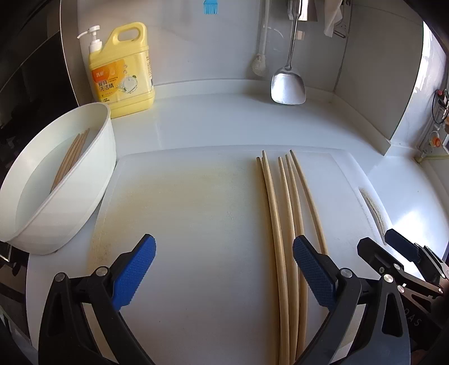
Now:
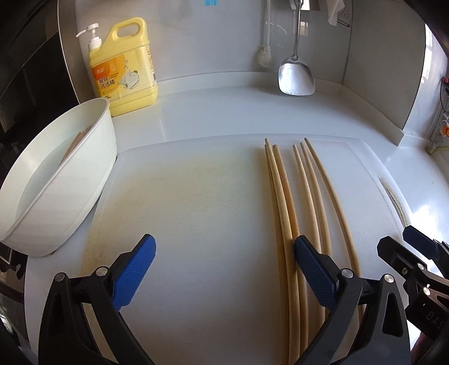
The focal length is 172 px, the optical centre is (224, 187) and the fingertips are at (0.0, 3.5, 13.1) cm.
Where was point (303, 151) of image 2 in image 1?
[287, 163]
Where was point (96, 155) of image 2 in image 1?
[100, 162]
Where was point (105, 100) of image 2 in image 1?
[105, 105]
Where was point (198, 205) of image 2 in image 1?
[194, 210]
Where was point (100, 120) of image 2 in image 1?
[104, 128]
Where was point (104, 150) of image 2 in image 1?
[106, 156]
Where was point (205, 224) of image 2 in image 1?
[201, 227]
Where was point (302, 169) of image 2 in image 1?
[285, 180]
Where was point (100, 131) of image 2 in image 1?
[103, 138]
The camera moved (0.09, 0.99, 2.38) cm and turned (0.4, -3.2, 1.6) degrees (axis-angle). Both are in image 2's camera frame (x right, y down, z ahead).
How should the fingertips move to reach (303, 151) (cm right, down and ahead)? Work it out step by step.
In image 1: (287, 163)
Lens distortion: too large to triangulate
Estimated depth ≈ 18.6 cm
Right of the camera ≈ 9.3 cm
Down from the camera ≈ -4.3 cm
From the fingertips = (right, down, depth) - fingertips = (9.3, -4.3, 18.6) - (0.0, 3.5, 13.1) = (9.3, -7.8, 5.5) cm
Between the fingers? no
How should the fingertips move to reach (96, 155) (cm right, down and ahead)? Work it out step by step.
In image 1: (100, 162)
Lens distortion: large, but it mostly cancels out here
With the camera's turn undone = (100, 162) rotated by (-0.4, 3.2, -1.6) degrees = (114, 167)
Parallax in x = 114 - 96 = 18 px
Pixels from centre = 114 - 224 = -110 px
Depth = (focal length · move right - pixels from centre · move ahead) / parallax = (172 · 0.09 - (-110) · 2.38) / 18 = (15.48 - (-261.8)) / 18 = 277.28 / 18 = 15.4 cm
Right of the camera ≈ -14.5 cm
Down from the camera ≈ -3.6 cm
From the fingertips = (right, down, depth) - fingertips = (-14.5, -3.6, 15.4) - (0.0, 3.5, 13.1) = (-14.5, -7.1, 2.3) cm
Between the fingers? no
